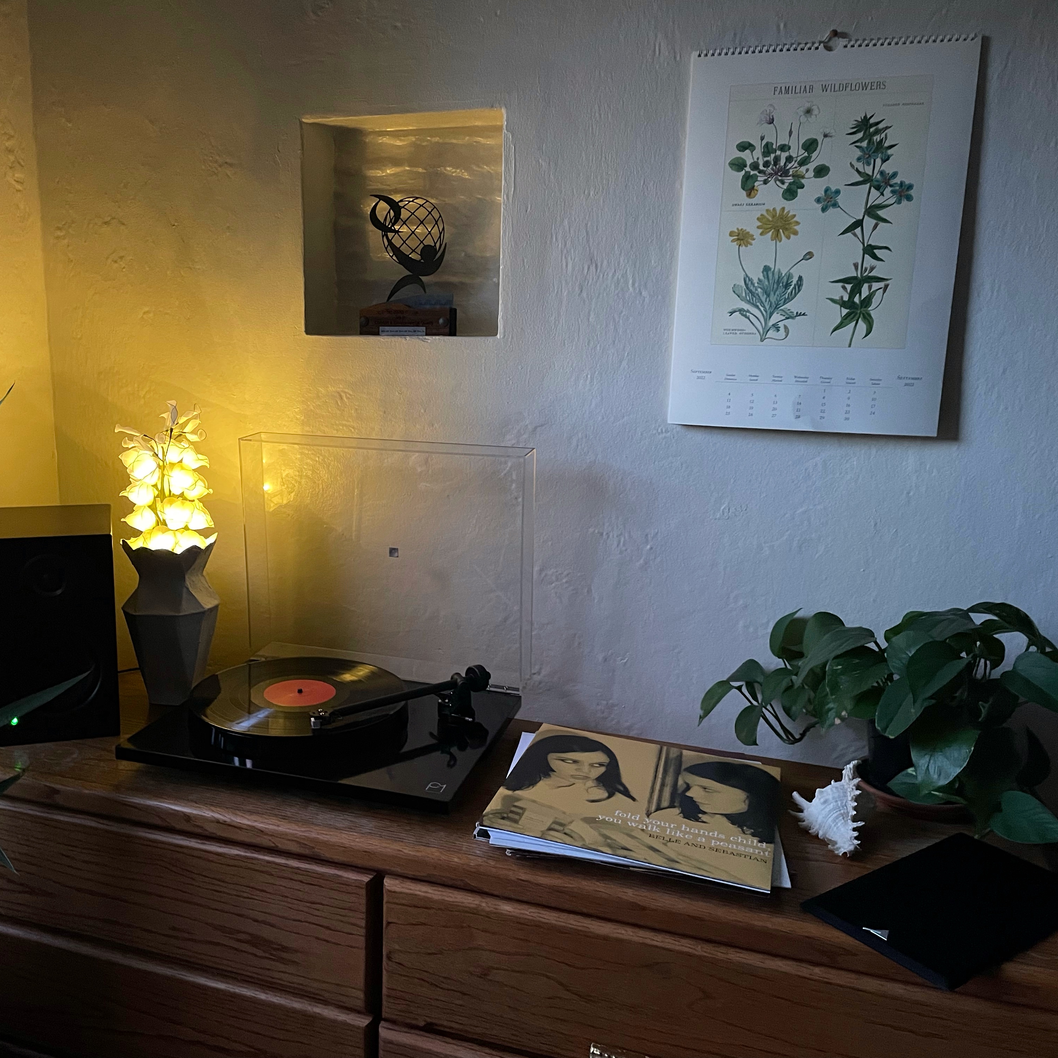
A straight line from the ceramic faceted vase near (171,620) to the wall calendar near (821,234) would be 1.00 m long.
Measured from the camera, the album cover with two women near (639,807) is 1.64 m away.
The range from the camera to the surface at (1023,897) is 1.52 m.
